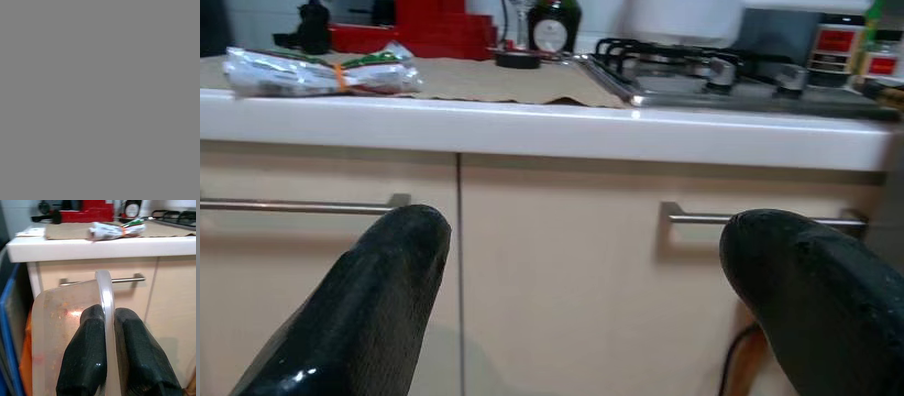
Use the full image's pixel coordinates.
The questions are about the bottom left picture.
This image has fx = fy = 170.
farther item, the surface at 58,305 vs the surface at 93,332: The surface at 58,305.
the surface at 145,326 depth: 7.6 cm.
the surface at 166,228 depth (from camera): 53.3 cm.
